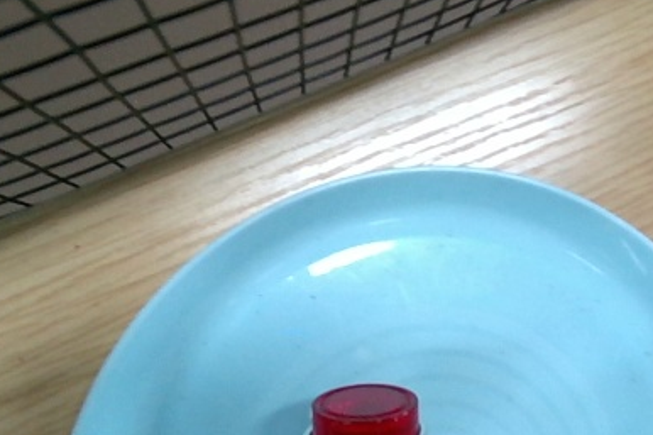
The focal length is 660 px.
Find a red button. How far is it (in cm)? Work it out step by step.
Position in the image: (361, 420)
Endpoints: (313, 421), (418, 421)
Size in the image = 418 − 313 = 105 px
Actual size ≈ 2.2 cm
Depth = focal length × actual size ÷ size in the image = 660 × 2.2 ÷ 105 = 13.8 cm
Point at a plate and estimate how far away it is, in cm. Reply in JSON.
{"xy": [574, 373], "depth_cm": 17.7}
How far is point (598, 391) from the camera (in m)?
0.178
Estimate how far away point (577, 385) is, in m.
0.177
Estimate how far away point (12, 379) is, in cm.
15.9
